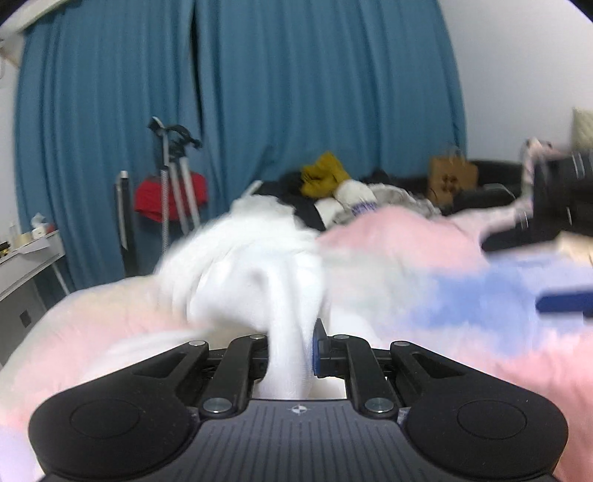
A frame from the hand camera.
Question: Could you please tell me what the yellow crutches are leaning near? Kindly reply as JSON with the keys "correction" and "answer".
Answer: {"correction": "The crutches are grey, not yellow.", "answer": "They are standing near a red item, in front of the window drapes."}

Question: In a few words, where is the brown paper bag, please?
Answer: Next to the pile of clothes

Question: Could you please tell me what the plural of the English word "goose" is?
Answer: The plural of "goose" is "geese".

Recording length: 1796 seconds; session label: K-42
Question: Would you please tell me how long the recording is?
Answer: The recording is 1796 seconds long.

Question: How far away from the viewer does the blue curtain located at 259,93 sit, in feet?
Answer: 4.2

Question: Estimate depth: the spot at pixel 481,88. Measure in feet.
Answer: 4.0

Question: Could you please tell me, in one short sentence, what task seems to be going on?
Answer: The gripper seems to be lifting or handling a piece of white cloth over a bed.

